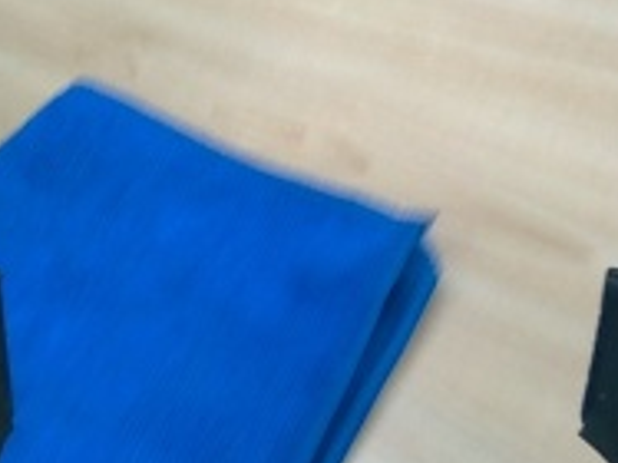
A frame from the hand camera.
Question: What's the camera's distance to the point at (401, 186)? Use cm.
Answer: 23.3

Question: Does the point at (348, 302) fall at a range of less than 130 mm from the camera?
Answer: No

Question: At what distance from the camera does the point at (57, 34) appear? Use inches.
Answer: 11.5

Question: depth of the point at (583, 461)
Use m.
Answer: 0.177

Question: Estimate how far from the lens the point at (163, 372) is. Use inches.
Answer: 7.4

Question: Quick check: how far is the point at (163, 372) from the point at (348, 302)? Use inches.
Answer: 2.1

